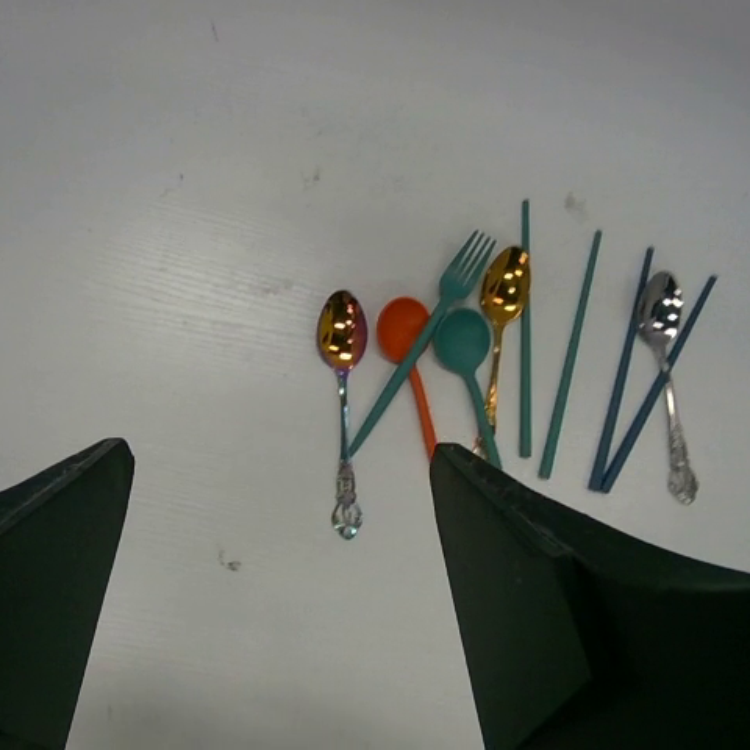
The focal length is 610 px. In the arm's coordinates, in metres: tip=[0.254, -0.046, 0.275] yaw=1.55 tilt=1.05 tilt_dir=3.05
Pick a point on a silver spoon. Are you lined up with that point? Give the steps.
Silver spoon: at (661, 308)
Where the gripper would land, going straight down: (252, 474)
Offset right in the picture: about 0.284 m
Offset up in the picture: about 0.115 m
Picture right, in the arm's axes = (cos(yaw), sin(yaw)) = (cos(1.55), sin(1.55)) = (0.021, 1.000)
Picture up, in the arm's axes = (-sin(yaw), cos(yaw)) = (-1.000, 0.021)
Move = offset right * picture right + offset up * picture up = 0.284 * (0.021, 1.000) + 0.115 * (-1.000, 0.021) = (-0.109, 0.286) m
Goal = tip + move = (0.254, -0.046) + (-0.109, 0.286) = (0.145, 0.240) m
Distance to move = sqrt((-0.109)^2 + 0.286^2) = 0.306 m
Lined up (within 0.02 m)? 0.306 >= 0.02, so no
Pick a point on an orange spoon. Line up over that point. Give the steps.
Orange spoon: at (405, 316)
Where the gripper would land, going straight down: (252, 474)
Offset right in the picture: about 0.100 m
Offset up in the picture: about 0.105 m
Picture right, in the arm's axes = (cos(yaw), sin(yaw)) = (cos(1.55), sin(1.55)) = (0.021, 1.000)
Picture up, in the arm's axes = (-sin(yaw), cos(yaw)) = (-1.000, 0.021)
Move = offset right * picture right + offset up * picture up = 0.100 * (0.021, 1.000) + 0.105 * (-1.000, 0.021) = (-0.103, 0.102) m
Goal = tip + move = (0.254, -0.046) + (-0.103, 0.102) = (0.151, 0.056) m
Distance to move = sqrt((-0.103)^2 + 0.102^2) = 0.145 m
Lined up before the move (within 0.02 m)? 0.145 >= 0.02, so no
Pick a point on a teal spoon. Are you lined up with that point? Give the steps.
Teal spoon: at (463, 332)
Where the gripper would land, going straight down: (252, 474)
Offset right in the picture: about 0.141 m
Offset up in the picture: about 0.096 m
Picture right, in the arm's axes = (cos(yaw), sin(yaw)) = (cos(1.55), sin(1.55)) = (0.021, 1.000)
Picture up, in the arm's axes = (-sin(yaw), cos(yaw)) = (-1.000, 0.021)
Move = offset right * picture right + offset up * picture up = 0.141 * (0.021, 1.000) + 0.096 * (-1.000, 0.021) = (-0.093, 0.143) m
Goal = tip + move = (0.254, -0.046) + (-0.093, 0.143) = (0.161, 0.097) m
Distance to move = sqrt((-0.093)^2 + 0.143^2) = 0.171 m
Lined up (within 0.02 m)? 0.171 >= 0.02, so no
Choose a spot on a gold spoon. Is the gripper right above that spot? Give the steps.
Gold spoon: at (508, 274)
Where the gripper would land, going straight down: (252, 474)
Offset right in the picture: about 0.171 m
Offset up in the picture: about 0.136 m
Picture right, in the arm's axes = (cos(yaw), sin(yaw)) = (cos(1.55), sin(1.55)) = (0.021, 1.000)
Picture up, in the arm's axes = (-sin(yaw), cos(yaw)) = (-1.000, 0.021)
Move = offset right * picture right + offset up * picture up = 0.171 * (0.021, 1.000) + 0.136 * (-1.000, 0.021) = (-0.132, 0.174) m
Goal = tip + move = (0.254, -0.046) + (-0.132, 0.174) = (0.122, 0.128) m
Distance to move = sqrt((-0.132)^2 + 0.174^2) = 0.218 m
Lined up (within 0.02 m)? 0.218 >= 0.02, so no
